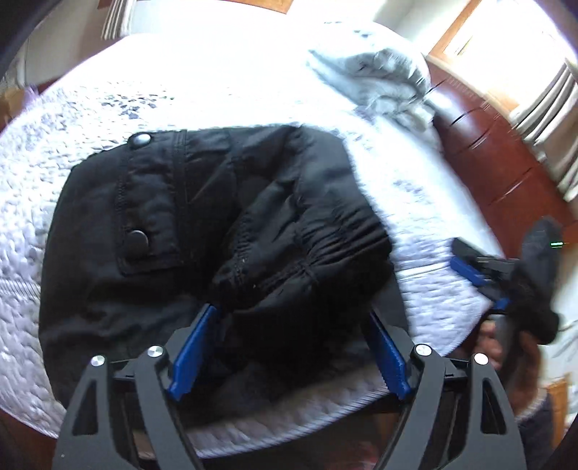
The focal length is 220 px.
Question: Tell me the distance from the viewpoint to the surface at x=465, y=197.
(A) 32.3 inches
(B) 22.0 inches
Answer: A

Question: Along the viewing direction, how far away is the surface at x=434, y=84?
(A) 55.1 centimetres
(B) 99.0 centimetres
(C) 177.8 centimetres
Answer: B

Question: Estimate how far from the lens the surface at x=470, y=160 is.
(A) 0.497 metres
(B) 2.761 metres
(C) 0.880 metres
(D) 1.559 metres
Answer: C

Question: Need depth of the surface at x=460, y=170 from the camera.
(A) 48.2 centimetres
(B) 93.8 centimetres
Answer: B

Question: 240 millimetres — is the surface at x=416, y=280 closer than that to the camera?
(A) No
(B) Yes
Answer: A

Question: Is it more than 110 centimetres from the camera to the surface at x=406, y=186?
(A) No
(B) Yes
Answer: A

